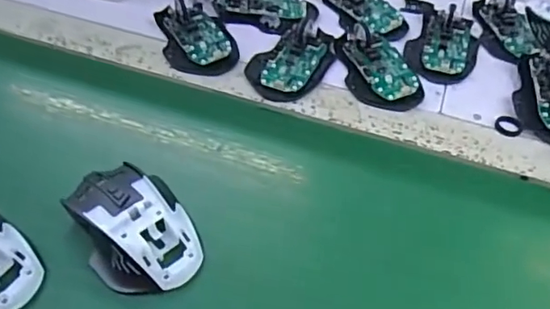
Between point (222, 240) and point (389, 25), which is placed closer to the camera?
point (222, 240)

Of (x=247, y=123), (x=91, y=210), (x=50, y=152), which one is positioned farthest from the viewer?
(x=247, y=123)

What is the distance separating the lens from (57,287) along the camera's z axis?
0.37m

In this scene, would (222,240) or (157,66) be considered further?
(157,66)

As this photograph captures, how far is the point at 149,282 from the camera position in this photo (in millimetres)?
364

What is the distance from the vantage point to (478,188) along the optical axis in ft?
1.51

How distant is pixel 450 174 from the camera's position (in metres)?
0.46

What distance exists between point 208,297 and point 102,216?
0.308 feet

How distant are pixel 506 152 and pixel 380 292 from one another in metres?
0.17

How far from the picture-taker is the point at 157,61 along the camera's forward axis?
54.2cm

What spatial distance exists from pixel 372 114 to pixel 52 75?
0.31 metres

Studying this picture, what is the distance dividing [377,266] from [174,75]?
0.870 ft

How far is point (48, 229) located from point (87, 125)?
0.11 meters

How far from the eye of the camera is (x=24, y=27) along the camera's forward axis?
1.856ft

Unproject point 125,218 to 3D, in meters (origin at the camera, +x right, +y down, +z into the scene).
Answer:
(-0.104, 0.045, 0.373)

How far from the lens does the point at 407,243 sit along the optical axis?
451 mm

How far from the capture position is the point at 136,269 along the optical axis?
36.3cm

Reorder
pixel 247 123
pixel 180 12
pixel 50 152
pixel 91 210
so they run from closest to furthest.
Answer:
1. pixel 91 210
2. pixel 50 152
3. pixel 247 123
4. pixel 180 12

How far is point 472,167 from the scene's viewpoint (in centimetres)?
46.6

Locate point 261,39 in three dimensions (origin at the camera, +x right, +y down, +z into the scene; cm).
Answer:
(-1.4, -12.3, 56.7)

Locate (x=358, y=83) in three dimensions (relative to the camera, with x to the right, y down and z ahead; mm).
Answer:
(83, -71, 529)

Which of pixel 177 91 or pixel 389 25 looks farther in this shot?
pixel 389 25

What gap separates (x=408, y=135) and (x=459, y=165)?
0.05 metres
